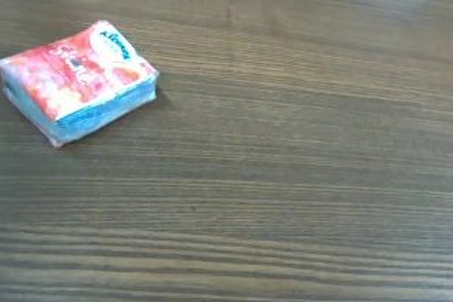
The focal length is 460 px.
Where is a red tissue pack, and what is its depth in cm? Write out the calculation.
Pixel: (79, 79)
Edge pixels: (17, 108), (143, 57)
Apparent span = √((143 − 17)² + (108 − 57)²) = 136 px
Real span ≈ 7.6 cm
Depth = focal length × real span ÷ apparent span = 460 × 7.6 ÷ 136 = 25.7 cm
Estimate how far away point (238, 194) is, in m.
0.28
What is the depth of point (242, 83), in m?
0.32
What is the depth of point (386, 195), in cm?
30.4
